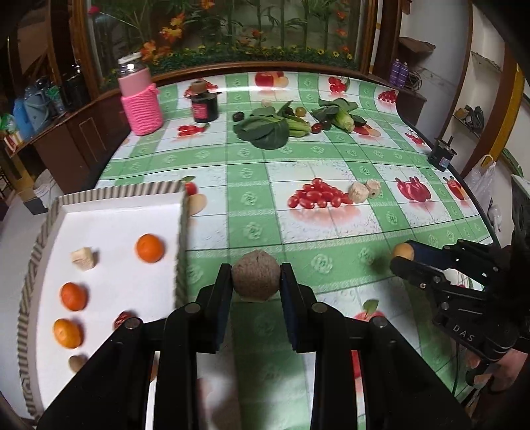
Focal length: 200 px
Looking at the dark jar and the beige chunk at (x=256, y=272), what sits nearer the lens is the beige chunk.
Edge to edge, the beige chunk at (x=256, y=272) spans three centimetres.
